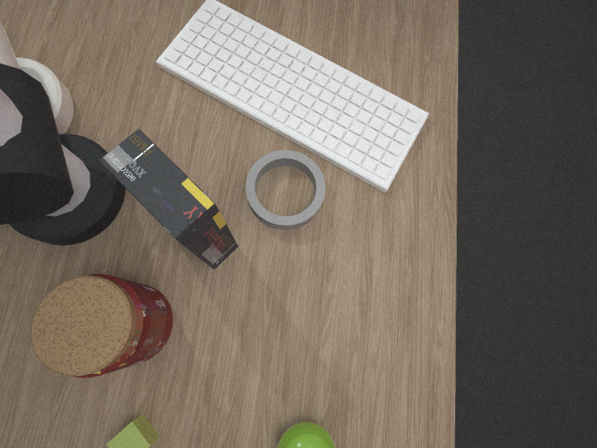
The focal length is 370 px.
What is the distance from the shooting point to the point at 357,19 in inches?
21.87

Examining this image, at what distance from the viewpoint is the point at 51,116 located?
36.5 cm

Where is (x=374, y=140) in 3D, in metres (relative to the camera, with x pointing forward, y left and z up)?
(0.491, -0.100, 0.110)

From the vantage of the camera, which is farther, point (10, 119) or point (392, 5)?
point (392, 5)

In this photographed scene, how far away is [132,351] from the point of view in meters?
0.33

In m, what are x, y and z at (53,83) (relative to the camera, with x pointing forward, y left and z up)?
(0.465, 0.307, 0.176)

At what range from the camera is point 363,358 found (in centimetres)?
43.4

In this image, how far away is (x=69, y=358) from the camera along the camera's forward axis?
0.30m

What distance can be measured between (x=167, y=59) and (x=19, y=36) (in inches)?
8.54

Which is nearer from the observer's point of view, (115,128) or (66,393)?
(66,393)

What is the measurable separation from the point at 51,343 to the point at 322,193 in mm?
310

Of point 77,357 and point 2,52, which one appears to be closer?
point 77,357

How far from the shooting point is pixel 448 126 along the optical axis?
51.7cm

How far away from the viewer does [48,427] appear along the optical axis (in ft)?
1.31

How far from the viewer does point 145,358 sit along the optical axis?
0.39 m

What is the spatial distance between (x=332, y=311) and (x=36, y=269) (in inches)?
14.01

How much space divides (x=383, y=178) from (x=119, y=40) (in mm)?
419
